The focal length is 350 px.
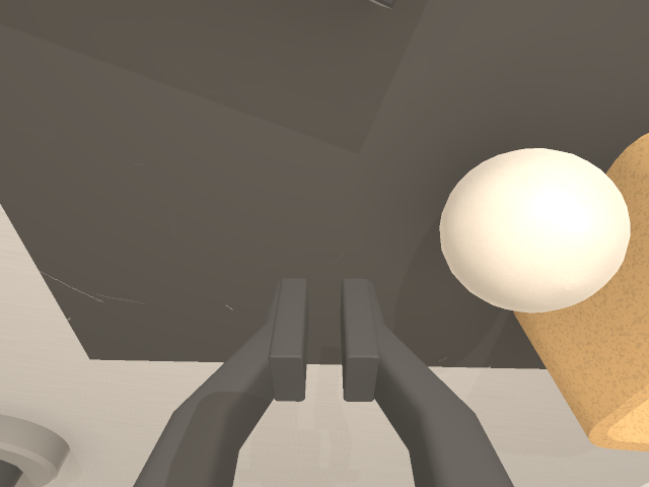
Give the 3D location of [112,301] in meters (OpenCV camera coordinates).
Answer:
(-0.117, 0.032, 0.190)

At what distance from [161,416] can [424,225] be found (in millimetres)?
242

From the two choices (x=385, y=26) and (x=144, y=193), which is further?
(x=144, y=193)

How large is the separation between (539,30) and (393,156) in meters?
0.062

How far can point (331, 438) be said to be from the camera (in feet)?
0.942

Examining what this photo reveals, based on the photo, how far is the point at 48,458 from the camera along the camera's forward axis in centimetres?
26.7

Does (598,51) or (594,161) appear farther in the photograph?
(594,161)

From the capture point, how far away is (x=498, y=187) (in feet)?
0.362

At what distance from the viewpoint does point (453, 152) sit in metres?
0.142

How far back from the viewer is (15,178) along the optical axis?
0.480 feet

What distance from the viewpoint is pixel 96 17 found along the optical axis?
11.3 cm

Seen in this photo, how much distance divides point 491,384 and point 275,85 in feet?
0.773

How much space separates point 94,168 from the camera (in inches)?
5.68

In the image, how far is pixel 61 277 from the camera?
0.589 feet

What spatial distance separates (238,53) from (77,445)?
13.37 inches

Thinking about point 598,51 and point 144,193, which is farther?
point 144,193

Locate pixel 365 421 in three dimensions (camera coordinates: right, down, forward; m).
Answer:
(0.032, 0.139, 0.271)
